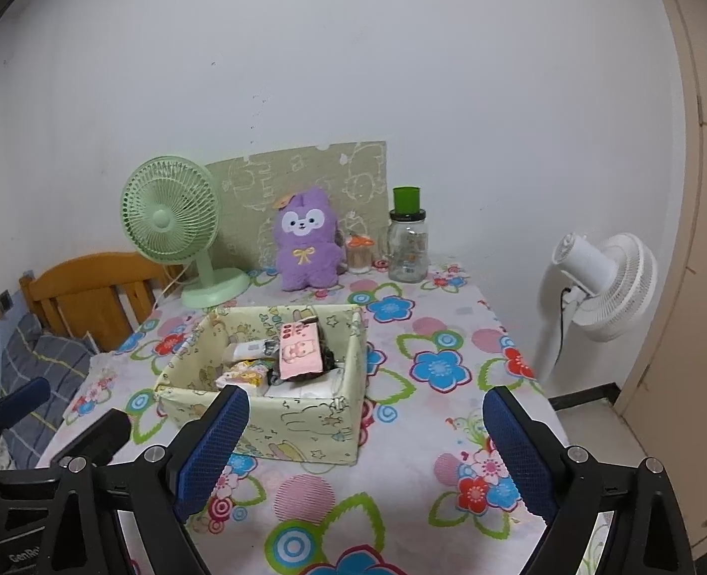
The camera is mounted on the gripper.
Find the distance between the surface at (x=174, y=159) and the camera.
Approx. 43.9cm.

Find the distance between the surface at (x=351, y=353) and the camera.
Approx. 27.5cm.

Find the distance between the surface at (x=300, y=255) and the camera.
Approx. 60.1cm.

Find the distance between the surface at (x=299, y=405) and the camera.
Approx. 22.2cm.

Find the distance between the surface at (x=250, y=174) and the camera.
Approx. 65.7cm.

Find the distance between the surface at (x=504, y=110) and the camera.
Approx. 57.4cm.

